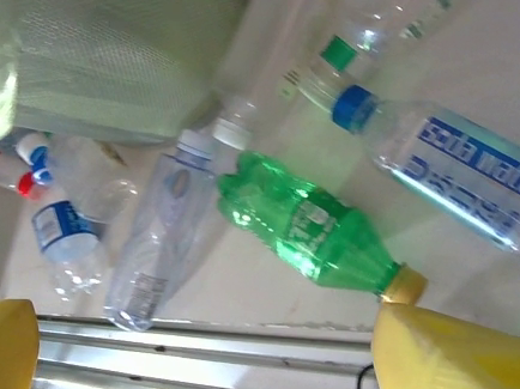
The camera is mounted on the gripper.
**If this photo were flipped upside down, would the yellow cap seen at x=404, y=285 appear above the blue label seen at x=475, y=174?**
Yes.

**If this photo were cropped to just its right half, would most of the blue label seen at x=475, y=174 survive the crop?**
Yes.

**If this photo were printed on thin paper, held up to a light and viewed from the back, on which side would the blue label seen at x=475, y=174 be: right or left?**
Left.

